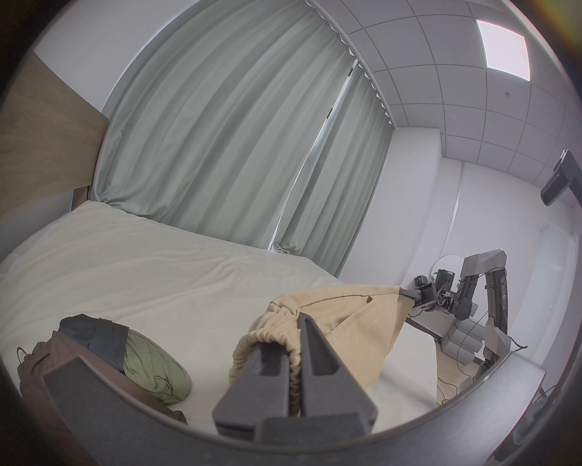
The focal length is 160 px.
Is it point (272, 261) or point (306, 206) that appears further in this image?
point (306, 206)

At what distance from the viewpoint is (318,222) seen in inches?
69.99

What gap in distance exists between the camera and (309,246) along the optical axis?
1.829 meters

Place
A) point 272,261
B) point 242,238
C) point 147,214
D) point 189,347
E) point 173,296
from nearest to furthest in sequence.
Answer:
1. point 189,347
2. point 173,296
3. point 147,214
4. point 272,261
5. point 242,238

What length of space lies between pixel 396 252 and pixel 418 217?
585mm

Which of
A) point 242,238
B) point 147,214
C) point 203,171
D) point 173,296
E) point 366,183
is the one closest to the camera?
point 173,296

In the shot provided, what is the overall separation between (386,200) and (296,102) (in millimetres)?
1807

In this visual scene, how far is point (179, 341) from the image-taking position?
26.2 centimetres

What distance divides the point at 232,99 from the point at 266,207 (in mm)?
851

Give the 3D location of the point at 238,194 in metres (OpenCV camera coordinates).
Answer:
(-0.389, -0.292, 1.118)

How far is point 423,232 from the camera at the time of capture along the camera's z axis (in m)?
1.841

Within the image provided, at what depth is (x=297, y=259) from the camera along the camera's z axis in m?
1.557

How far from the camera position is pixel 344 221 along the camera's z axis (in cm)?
196.6

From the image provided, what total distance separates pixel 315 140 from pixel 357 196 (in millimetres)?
977

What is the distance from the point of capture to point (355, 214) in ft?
6.831

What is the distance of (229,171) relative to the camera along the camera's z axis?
102.6 cm

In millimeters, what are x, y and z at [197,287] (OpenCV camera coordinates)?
(-322, 188, 477)

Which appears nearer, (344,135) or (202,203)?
(202,203)

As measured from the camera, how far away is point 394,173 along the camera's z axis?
6.731ft

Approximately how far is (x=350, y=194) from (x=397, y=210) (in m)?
0.808

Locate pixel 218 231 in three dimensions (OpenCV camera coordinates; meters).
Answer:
(-0.549, -0.013, 1.130)

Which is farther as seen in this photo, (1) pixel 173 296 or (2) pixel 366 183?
(2) pixel 366 183

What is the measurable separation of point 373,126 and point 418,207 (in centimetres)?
126.9
